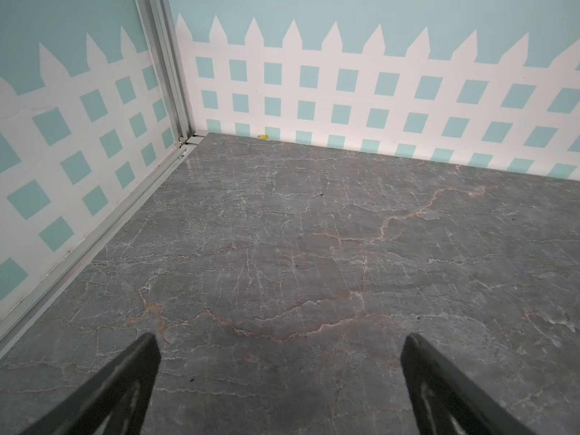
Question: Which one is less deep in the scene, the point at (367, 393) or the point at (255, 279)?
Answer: the point at (367, 393)

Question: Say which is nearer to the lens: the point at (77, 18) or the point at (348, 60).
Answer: the point at (77, 18)

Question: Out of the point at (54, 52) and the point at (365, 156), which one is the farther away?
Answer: the point at (365, 156)

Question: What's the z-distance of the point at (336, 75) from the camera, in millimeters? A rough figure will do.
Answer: 380 millimetres

